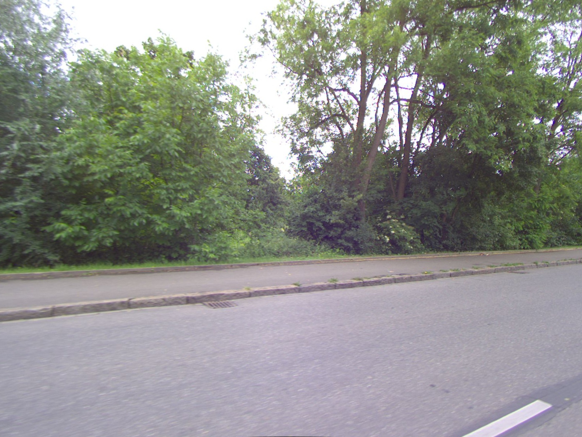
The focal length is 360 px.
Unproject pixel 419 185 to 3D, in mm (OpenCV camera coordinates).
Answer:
(5319, -1323, 14868)

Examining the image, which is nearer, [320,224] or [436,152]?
[320,224]

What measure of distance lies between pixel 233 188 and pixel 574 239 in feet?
73.0

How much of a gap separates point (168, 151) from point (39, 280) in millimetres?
3692

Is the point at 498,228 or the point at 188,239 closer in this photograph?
the point at 188,239

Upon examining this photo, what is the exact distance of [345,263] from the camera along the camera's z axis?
34.3ft

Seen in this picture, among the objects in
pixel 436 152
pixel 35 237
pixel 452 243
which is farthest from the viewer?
pixel 452 243

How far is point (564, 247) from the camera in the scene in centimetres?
1935

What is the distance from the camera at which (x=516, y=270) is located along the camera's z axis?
11241mm

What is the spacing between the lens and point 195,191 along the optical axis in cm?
1027

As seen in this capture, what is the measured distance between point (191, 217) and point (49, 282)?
3.84 metres

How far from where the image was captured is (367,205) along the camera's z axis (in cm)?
1651

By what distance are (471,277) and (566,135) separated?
17390 millimetres

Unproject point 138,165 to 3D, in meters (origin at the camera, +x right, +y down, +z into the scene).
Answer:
(-3.63, -1.20, 8.53)

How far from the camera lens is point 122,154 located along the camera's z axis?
28.1 feet

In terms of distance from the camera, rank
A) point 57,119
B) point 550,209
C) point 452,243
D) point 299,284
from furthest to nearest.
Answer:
point 550,209 > point 452,243 > point 57,119 > point 299,284

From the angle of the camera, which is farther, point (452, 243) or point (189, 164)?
point (452, 243)

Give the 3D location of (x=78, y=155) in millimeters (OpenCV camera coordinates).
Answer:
(-5296, -1511, 8935)

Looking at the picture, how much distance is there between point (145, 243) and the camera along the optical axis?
1240cm

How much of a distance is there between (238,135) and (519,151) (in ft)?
35.0

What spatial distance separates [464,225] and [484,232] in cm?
89

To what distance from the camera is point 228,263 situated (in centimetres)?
945

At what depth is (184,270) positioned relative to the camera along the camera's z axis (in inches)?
329
